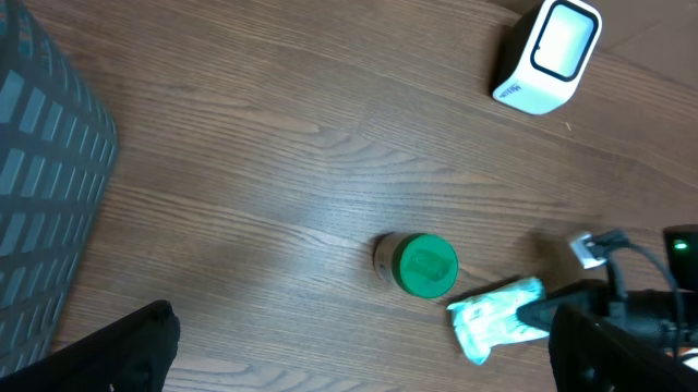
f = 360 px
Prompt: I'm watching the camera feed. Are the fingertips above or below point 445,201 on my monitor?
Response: below

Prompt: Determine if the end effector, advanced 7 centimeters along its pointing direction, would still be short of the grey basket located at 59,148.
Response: yes

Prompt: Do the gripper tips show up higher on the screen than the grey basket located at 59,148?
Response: no

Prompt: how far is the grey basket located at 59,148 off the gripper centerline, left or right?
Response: left by 19.6 centimeters

